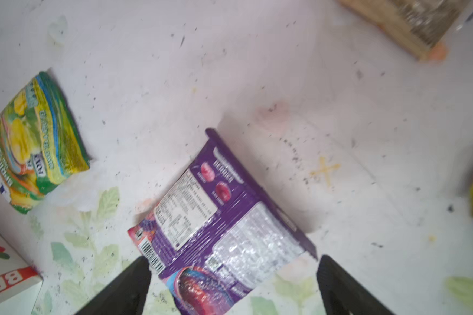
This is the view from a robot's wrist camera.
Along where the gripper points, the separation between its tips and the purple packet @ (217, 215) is 7.0 centimeters.
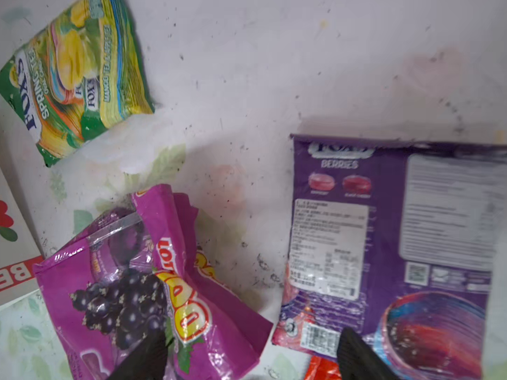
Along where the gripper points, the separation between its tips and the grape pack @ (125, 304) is 5.6 centimeters.
